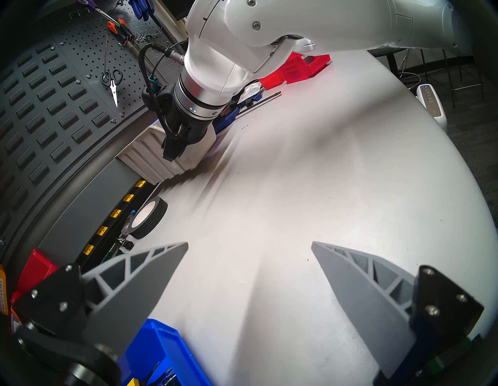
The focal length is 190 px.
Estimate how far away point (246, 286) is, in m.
0.175
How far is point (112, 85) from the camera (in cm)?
46.9
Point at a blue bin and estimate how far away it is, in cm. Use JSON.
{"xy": [173, 350], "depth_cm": 13.3}
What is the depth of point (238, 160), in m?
0.397
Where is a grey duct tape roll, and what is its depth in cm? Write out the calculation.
Position in the image: (147, 217)
Opposite edges: (132, 235), (162, 200)
Size in pixels = √((162 − 132)² + (235 − 200)²) = 46 px
Physical size ≈ 10.4 cm
Depth = focal length × physical size ÷ size in pixels = 190 × 10.4 ÷ 46 = 43.0 cm
